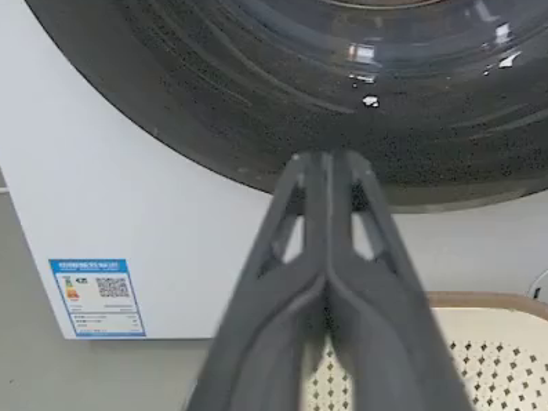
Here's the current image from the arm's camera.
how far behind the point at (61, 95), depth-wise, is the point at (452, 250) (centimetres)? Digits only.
8
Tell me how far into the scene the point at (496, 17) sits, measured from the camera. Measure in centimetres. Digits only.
46
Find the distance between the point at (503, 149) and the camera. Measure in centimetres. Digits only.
45
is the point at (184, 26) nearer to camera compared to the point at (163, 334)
yes
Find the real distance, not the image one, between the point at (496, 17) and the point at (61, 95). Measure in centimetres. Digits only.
32
